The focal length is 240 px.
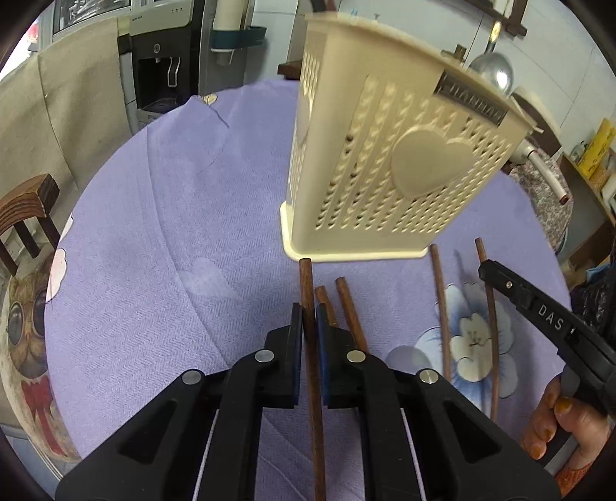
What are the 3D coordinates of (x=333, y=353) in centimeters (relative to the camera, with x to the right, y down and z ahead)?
(0.9, 3.8, 8.0)

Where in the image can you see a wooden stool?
(27, 208)

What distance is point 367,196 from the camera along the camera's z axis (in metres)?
0.130

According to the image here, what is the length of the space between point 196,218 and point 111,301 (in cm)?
9.7

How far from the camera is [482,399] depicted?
0.127 metres

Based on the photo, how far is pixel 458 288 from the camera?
0.620 ft

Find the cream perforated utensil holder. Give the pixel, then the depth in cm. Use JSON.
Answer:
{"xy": [385, 172], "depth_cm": 11.4}

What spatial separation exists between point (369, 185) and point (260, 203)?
109 mm

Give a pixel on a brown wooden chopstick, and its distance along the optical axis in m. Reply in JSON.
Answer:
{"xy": [308, 281], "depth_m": 0.145}

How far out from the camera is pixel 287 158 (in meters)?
0.244

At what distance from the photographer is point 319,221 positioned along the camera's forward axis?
144 mm

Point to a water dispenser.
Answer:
(162, 73)

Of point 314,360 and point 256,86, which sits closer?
point 314,360

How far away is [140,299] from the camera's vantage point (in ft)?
0.431

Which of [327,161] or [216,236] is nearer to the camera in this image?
[327,161]

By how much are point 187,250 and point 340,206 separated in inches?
4.54

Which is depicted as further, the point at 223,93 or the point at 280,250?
the point at 223,93

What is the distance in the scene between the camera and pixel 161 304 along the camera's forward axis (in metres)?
0.134

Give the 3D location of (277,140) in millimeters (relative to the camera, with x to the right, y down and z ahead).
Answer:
(-37, -130, 261)

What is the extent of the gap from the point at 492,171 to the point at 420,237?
80 mm

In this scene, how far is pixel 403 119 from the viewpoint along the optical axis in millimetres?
85
